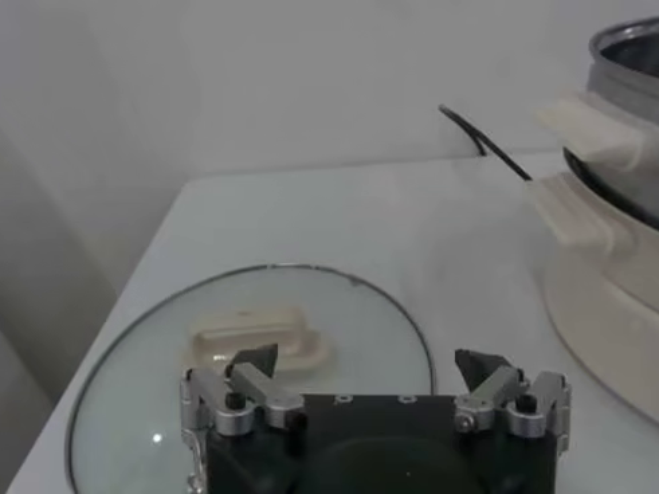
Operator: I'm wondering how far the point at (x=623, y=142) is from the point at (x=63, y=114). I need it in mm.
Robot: Roughly 664 millimetres.
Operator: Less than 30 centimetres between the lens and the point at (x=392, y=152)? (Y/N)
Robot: N.
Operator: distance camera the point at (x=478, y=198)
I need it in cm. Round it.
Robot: Roughly 57 centimetres.
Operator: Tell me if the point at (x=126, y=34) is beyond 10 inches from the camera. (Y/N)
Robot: Y.
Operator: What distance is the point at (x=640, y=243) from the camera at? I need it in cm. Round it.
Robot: Roughly 26 centimetres.
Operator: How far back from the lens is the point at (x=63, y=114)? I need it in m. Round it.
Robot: Roughly 0.62 metres.
